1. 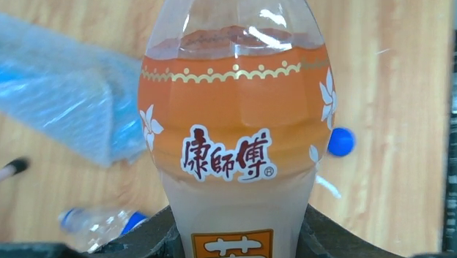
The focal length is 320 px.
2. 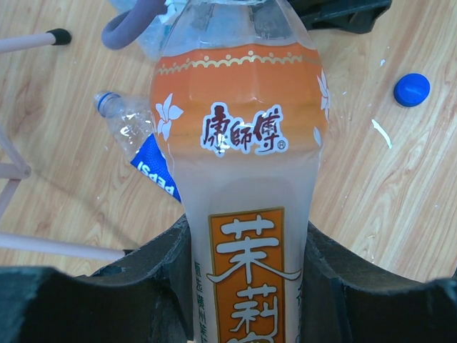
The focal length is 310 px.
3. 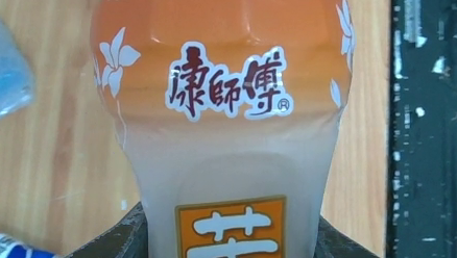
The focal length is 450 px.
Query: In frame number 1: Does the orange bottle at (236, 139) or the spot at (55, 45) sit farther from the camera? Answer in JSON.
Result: {"result": "spot at (55, 45)"}
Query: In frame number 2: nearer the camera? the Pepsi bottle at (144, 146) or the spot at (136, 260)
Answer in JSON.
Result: {"result": "spot at (136, 260)"}
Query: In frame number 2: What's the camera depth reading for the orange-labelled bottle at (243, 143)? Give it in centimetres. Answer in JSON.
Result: {"result_cm": 7.7}
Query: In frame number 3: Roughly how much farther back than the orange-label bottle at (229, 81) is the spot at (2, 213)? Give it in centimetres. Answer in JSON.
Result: {"result_cm": 28.5}
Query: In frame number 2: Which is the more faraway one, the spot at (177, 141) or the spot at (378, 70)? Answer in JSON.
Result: {"result": "spot at (378, 70)"}
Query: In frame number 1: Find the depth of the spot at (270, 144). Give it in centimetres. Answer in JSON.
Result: {"result_cm": 6.9}
